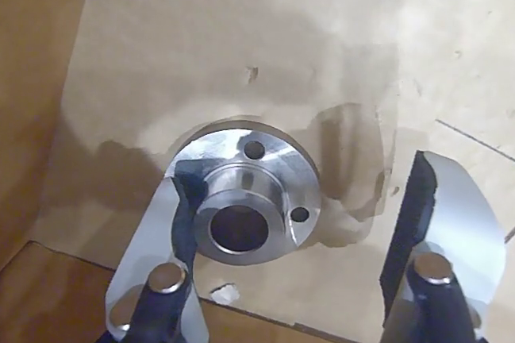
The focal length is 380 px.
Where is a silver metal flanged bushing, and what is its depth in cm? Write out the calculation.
Location: (258, 210)
Opposite edges: (219, 123), (278, 257)
Apparent span = √((278 - 219)² + (257 - 123)²) = 146 px
Actual span ≈ 5.3 cm
Distance from the camera = focal length × actual span / apparent span = 380 × 5.3 / 146 = 13.8 cm
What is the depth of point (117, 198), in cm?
13.9
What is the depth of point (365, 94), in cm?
12.5
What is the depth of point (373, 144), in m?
0.134
